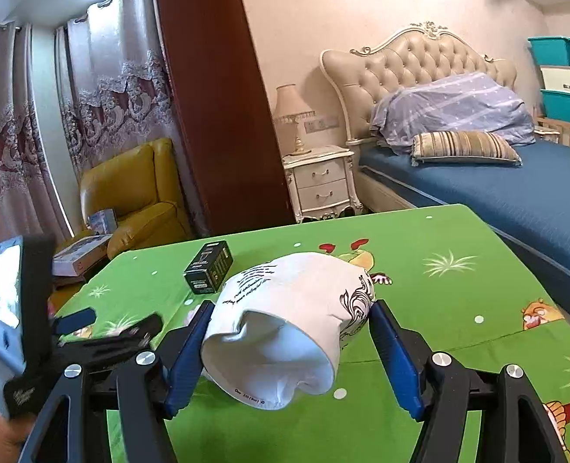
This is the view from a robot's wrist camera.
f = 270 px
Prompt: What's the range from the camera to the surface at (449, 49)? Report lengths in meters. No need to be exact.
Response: 1.53m

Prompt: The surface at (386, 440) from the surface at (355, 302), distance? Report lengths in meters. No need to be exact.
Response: 0.12m

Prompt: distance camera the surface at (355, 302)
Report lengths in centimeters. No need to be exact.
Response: 10cm

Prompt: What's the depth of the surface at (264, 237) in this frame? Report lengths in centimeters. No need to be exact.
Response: 48cm

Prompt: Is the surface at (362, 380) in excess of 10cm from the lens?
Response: yes

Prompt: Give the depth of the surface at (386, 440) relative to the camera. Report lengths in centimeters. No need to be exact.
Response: 13cm

